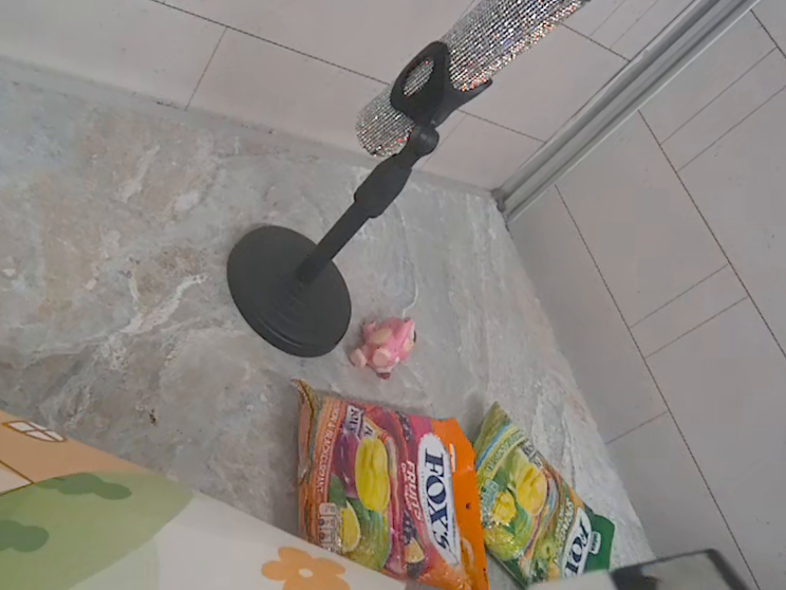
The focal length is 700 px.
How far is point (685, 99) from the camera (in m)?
0.762
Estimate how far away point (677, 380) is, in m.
0.765
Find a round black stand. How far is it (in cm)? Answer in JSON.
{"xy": [299, 312], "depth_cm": 57.2}
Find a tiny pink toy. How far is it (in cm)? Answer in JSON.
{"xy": [382, 348], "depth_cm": 59.2}
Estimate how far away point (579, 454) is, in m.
0.715
